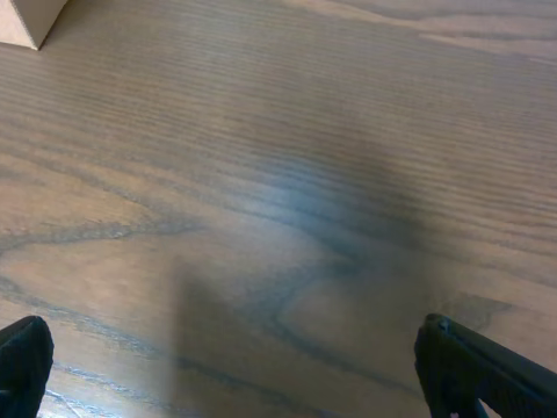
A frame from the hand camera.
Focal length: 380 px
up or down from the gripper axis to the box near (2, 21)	Up.
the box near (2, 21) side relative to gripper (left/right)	Left.
